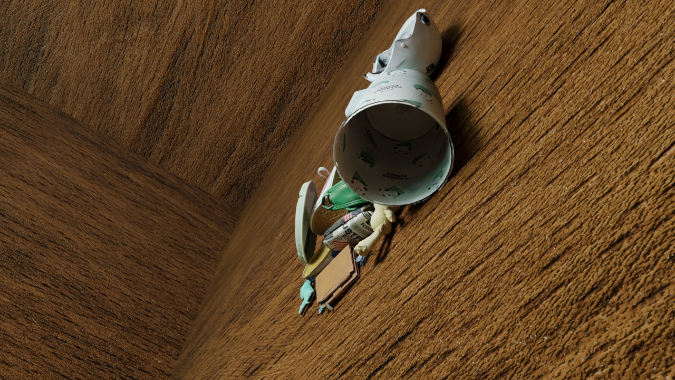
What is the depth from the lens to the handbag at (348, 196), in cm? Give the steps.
Edges: (321, 204), (370, 202)
True size parallel to the image plane: about 11.9 cm
Apparent size = sqrt((370 - 321)^2 + (204 - 202)^2) = 49 px
Focal length: about 480 px
Depth = focal length * true size / apparent size = 480 * 11.9 / 49 = 116.6 cm
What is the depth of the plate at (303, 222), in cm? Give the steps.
Edges: (306, 182), (305, 262)
True size parallel to the image plane: about 22.1 cm
Apparent size = sqrt((306 - 305)^2 + (262 - 182)^2) = 80 px
Depth = focal length * true size / apparent size = 480 * 22.1 / 80 = 132.6 cm
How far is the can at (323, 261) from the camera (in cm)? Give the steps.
Edges: (329, 248), (304, 278)
True size parallel to the image plane: about 10.0 cm
Apparent size = sqrt((329 - 304)^2 + (278 - 248)^2) = 39 px
Depth = focal length * true size / apparent size = 480 * 10.0 / 39 = 123.1 cm
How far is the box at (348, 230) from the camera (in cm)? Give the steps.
Edges: (322, 241), (371, 215)
True size parallel to the image plane: about 13.1 cm
Apparent size = sqrt((371 - 322)^2 + (241 - 215)^2) = 55 px
Depth = focal length * true size / apparent size = 480 * 13.1 / 55 = 114.3 cm
